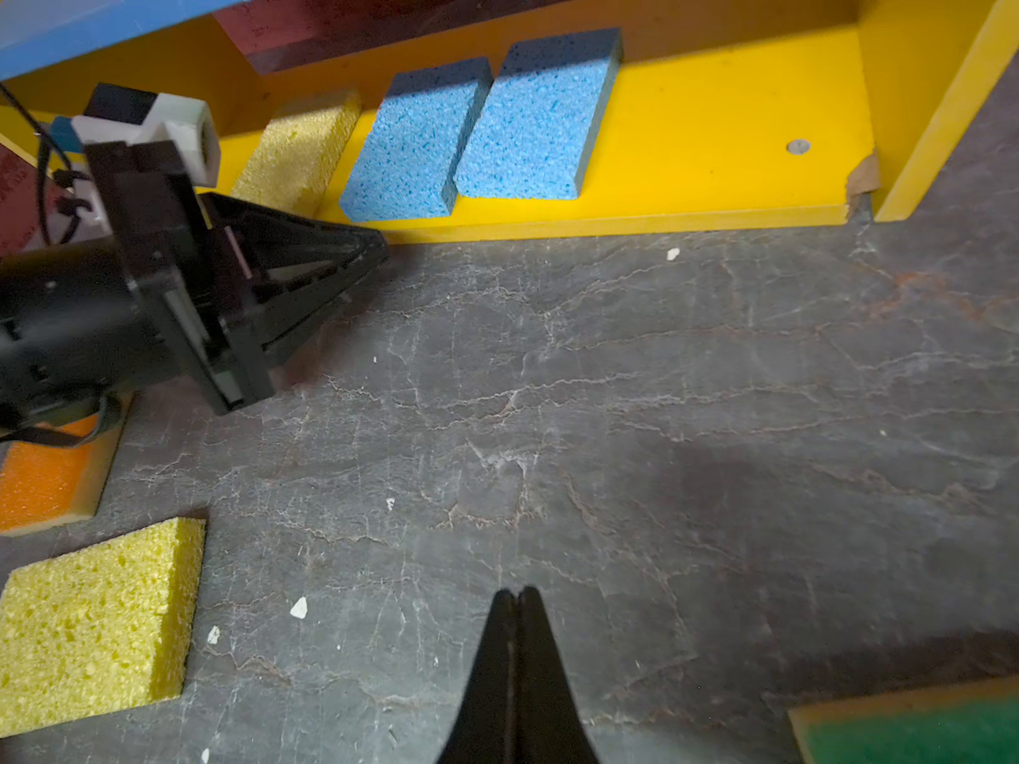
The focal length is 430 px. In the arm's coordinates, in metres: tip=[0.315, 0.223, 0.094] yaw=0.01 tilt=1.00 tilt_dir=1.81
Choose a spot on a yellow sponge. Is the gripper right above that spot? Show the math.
Yellow sponge: pixel (90, 627)
Where the gripper would land: (581, 622)
Offset right in the picture ≈ -0.238 m
Offset up in the picture ≈ -0.004 m
Picture right, in the arm's axes = (cos(yaw), sin(yaw)) = (cos(0.01), sin(0.01)) = (1.000, 0.010)
Picture up, in the arm's axes = (-sin(yaw), cos(yaw)) = (-0.010, 1.000)
Move = offset right · picture right + offset up · picture up = -0.238 · (1.000, 0.010) + (-0.004) · (-0.010, 1.000) = (-0.238, -0.006) m
Target = tip + move = (0.315, 0.223) + (-0.238, -0.006) = (0.077, 0.217) m
Length of the move = √((-0.238)² + (-0.006)²) = 0.238 m
Lined up (within 0.02 m)? 0.238 ≥ 0.02, so no
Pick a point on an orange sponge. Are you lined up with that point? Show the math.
Orange sponge: pixel (52, 481)
Where the gripper would land: (581, 622)
Offset right in the picture ≈ -0.306 m
Offset up in the picture ≈ 0.066 m
Picture right, in the arm's axes = (cos(yaw), sin(yaw)) = (cos(0.01), sin(0.01)) = (1.000, 0.010)
Picture up, in the arm's axes = (-sin(yaw), cos(yaw)) = (-0.010, 1.000)
Move = offset right · picture right + offset up · picture up = -0.306 · (1.000, 0.010) + 0.066 · (-0.010, 1.000) = (-0.307, 0.063) m
Target = tip + move = (0.315, 0.223) + (-0.307, 0.063) = (0.008, 0.286) m
Length of the move = √((-0.307)² + 0.063²) = 0.313 m
Lined up (within 0.02 m)? 0.313 ≥ 0.02, so no
